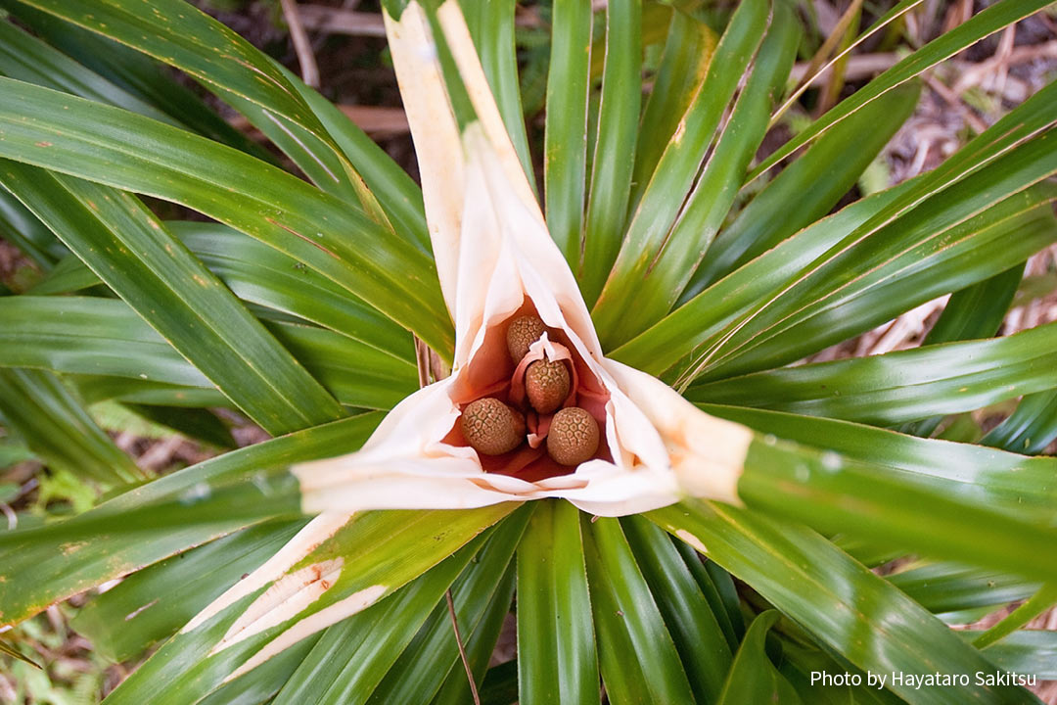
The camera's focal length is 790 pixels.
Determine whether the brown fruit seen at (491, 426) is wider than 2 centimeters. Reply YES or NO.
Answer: YES
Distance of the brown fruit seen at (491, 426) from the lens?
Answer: Roughly 349 millimeters.
